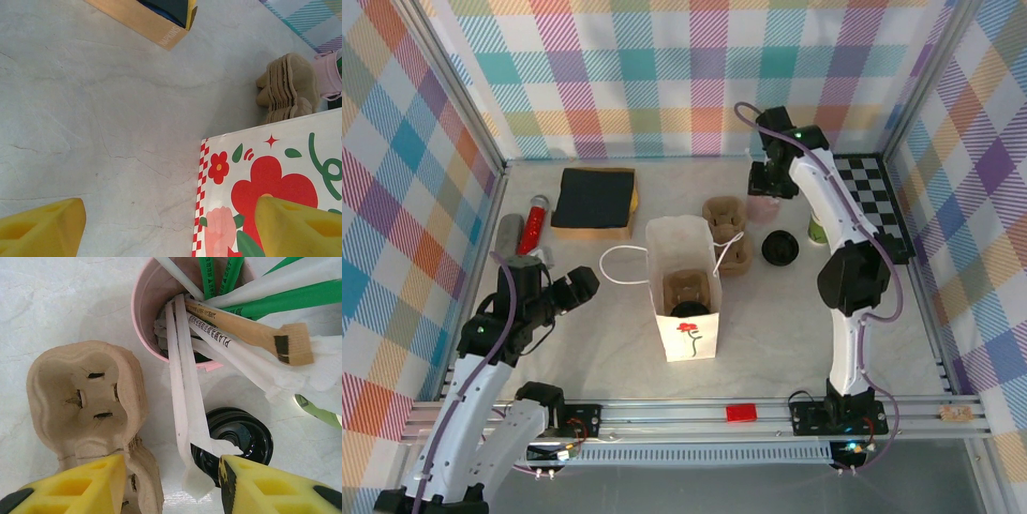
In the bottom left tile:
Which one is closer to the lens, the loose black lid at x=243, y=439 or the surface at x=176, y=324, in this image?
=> The surface at x=176, y=324.
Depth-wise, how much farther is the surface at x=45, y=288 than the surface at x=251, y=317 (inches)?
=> 5.4 in.
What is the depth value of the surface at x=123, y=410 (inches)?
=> 9.2 in.
